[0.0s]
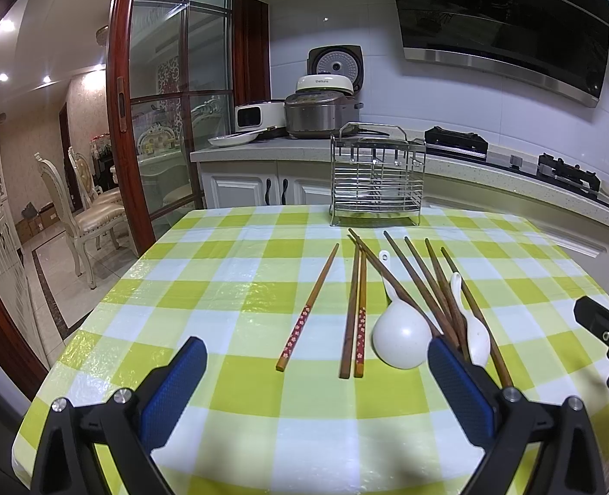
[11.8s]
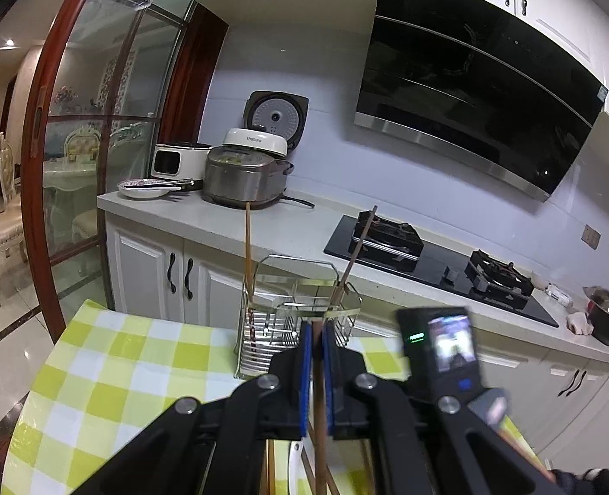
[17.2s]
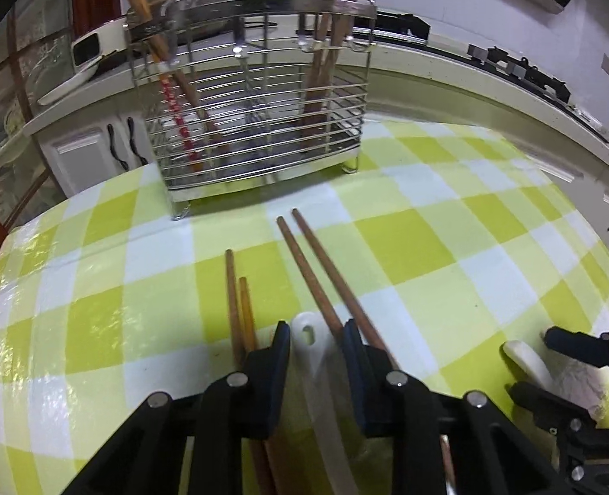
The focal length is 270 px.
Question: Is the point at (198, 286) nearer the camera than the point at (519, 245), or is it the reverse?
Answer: The point at (198, 286).

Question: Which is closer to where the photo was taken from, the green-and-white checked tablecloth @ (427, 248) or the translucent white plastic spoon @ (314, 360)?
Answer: The translucent white plastic spoon.

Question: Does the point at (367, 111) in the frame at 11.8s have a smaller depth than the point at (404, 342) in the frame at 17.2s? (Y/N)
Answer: N.

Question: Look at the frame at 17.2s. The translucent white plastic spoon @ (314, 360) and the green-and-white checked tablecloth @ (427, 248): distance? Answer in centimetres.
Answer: 11.0 cm.

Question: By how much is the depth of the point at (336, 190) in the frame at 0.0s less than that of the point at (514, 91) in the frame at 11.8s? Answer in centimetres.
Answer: 16.9 cm.

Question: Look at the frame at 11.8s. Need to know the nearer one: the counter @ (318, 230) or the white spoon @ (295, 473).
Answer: The white spoon.

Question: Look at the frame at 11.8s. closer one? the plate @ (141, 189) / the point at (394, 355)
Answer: The point at (394, 355).

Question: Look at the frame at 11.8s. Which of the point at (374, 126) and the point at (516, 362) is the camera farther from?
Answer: The point at (374, 126).

